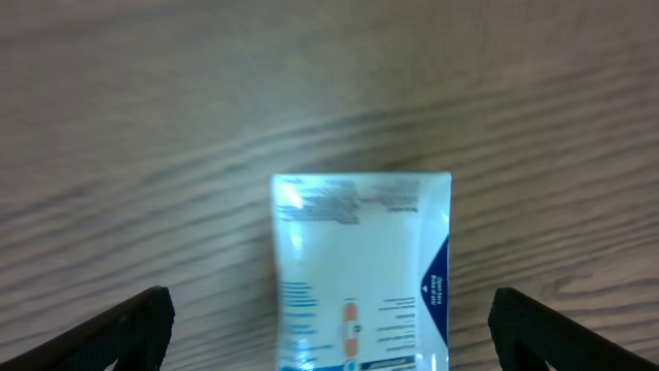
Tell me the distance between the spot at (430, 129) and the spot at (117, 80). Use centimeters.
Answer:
about 17.3 centimeters
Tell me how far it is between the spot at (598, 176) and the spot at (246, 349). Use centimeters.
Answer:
about 22.2 centimeters
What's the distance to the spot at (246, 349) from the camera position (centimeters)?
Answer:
about 18.5 centimeters
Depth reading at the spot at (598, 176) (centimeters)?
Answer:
about 18.9 centimeters
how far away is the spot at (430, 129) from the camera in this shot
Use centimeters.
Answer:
about 18.5 centimeters
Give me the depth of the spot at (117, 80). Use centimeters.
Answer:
about 18.0 centimeters
